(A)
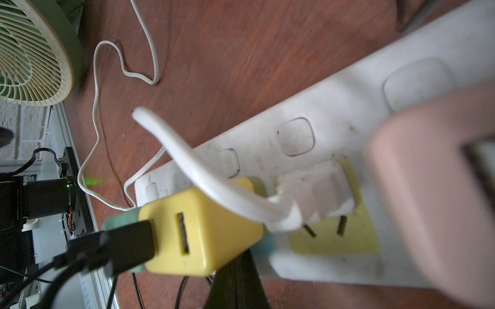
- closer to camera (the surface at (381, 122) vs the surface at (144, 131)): The surface at (381, 122).
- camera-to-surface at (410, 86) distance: 64mm.
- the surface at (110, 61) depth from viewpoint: 254mm.
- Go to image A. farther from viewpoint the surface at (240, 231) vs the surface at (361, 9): The surface at (361, 9).
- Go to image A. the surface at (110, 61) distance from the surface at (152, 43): 124mm.
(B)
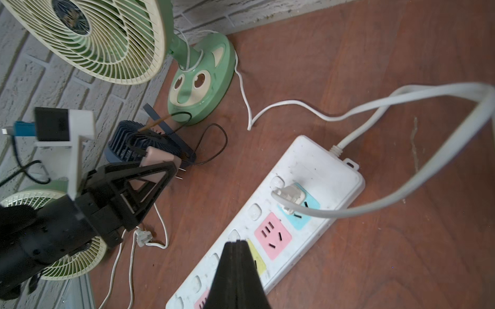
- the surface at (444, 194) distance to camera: 153mm.
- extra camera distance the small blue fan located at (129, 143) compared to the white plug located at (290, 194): 120mm.
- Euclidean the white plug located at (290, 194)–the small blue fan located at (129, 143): 285mm.
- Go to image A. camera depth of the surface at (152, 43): 187mm.
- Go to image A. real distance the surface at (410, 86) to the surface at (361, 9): 49mm.
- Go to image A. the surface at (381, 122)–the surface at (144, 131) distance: 220mm.
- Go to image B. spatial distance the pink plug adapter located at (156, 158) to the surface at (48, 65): 490mm.
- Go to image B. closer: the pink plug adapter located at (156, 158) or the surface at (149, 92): The pink plug adapter located at (156, 158).
